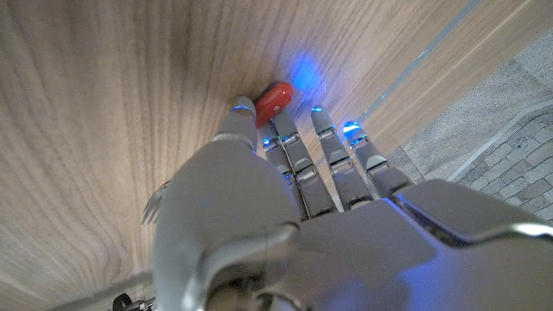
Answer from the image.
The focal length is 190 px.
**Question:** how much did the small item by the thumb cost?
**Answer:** i can't tell its price from a photo.

**Question:** Which one's nearer, the spot near (x=274, y=100) or point (x=222, y=53)?
**Answer:** The closer one is point (x=222, y=53).

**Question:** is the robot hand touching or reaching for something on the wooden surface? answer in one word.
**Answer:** yes

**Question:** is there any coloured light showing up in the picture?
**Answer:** yes, there's a blue glow on the fingertips and on the wood near them.

**Question:** Point (x=475, y=53) — depth?
**Answer:** Somewhere near 251 mm.

**Question:** How far is point (x=319, y=51) from where the picture was taken?
**Answer:** Around 139 mm.

